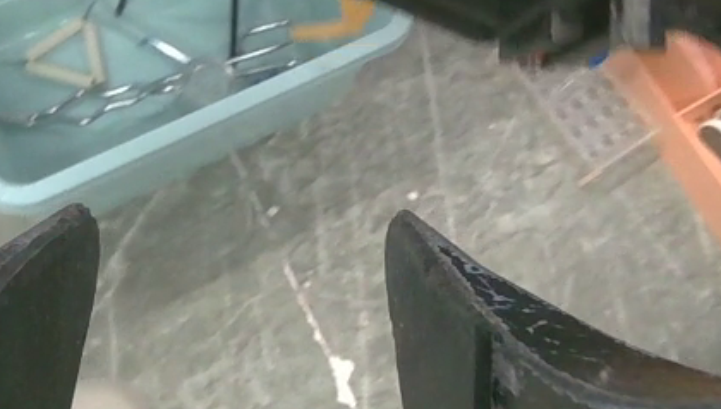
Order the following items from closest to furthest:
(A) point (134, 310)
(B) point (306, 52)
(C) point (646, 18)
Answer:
(C) point (646, 18) → (A) point (134, 310) → (B) point (306, 52)

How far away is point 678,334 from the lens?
613 millimetres

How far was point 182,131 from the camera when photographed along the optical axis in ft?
1.350

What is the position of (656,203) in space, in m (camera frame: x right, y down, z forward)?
(0.242, -0.003, 0.648)

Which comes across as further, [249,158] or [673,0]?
[249,158]

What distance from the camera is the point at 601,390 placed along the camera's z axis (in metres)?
0.065

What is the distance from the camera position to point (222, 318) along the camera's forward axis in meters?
0.528

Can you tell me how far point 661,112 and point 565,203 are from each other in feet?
0.368

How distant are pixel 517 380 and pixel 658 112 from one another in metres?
0.621

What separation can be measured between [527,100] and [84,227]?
1.841ft

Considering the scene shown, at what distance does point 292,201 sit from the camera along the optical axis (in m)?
0.568

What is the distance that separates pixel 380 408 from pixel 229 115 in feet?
0.789

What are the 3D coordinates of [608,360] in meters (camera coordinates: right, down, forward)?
(0.025, 0.016, 0.081)

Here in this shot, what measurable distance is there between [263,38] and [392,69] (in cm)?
11.2

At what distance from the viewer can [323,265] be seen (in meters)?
0.559

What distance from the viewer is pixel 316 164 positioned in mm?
584

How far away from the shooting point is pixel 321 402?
1.733 ft

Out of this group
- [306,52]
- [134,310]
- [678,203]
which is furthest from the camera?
[678,203]

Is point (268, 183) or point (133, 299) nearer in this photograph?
point (133, 299)

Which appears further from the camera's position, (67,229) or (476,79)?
(476,79)

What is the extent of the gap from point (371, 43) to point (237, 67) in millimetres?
168

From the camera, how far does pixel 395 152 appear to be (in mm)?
604

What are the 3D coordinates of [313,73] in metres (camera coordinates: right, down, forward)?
(-0.029, -0.080, 0.445)
